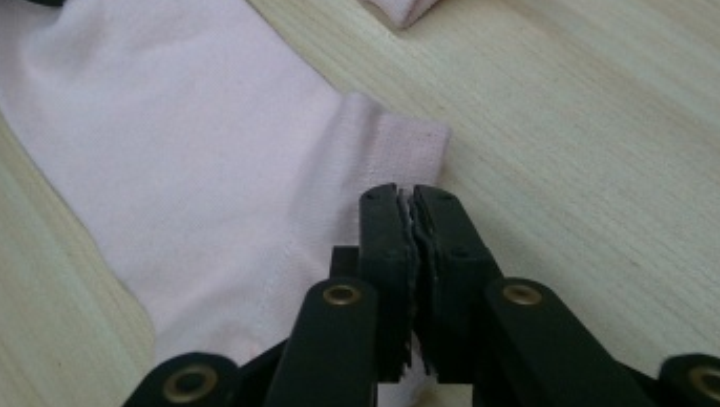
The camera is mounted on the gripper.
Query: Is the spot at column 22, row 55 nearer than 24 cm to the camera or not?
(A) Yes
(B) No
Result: (A)
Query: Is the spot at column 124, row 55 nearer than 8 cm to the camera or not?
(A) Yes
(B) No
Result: (B)
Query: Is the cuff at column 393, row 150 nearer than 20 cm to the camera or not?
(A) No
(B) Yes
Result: (B)
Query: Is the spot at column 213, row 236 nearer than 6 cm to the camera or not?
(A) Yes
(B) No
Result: (B)
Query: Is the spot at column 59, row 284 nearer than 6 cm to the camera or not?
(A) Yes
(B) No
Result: (B)
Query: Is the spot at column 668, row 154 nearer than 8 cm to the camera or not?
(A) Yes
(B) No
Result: (B)
